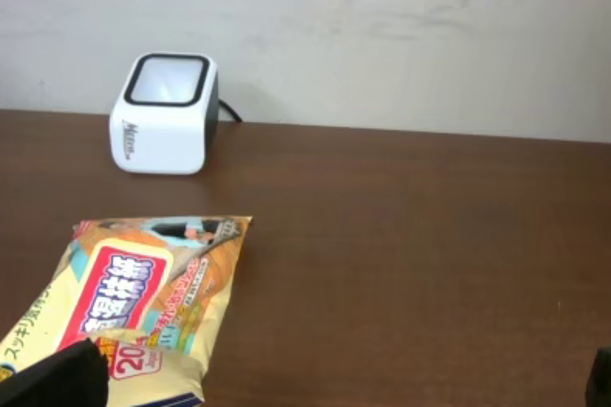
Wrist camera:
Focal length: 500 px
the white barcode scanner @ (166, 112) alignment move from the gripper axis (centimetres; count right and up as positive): -17.3, -6.3
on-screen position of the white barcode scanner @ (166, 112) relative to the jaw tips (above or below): above
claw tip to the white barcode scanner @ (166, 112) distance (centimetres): 43.1
